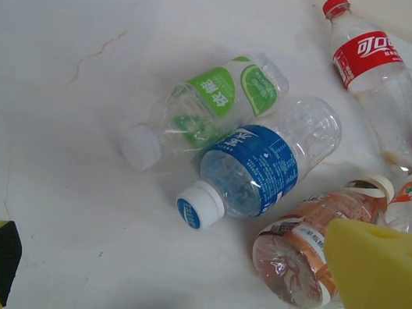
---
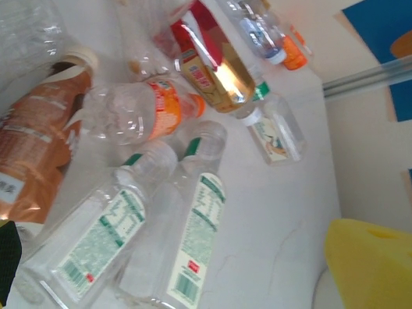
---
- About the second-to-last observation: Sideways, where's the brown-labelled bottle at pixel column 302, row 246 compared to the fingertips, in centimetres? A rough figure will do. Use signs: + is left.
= -9
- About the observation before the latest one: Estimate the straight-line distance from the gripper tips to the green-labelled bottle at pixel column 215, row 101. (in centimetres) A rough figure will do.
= 16
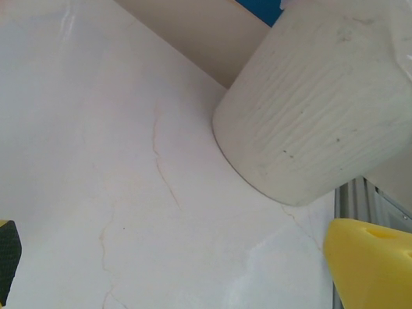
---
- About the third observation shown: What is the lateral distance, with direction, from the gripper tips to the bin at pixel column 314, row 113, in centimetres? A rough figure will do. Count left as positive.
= -17
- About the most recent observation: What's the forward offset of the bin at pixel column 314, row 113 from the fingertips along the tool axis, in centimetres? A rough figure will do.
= 26
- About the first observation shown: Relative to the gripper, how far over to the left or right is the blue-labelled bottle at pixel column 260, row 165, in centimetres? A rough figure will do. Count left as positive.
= -6
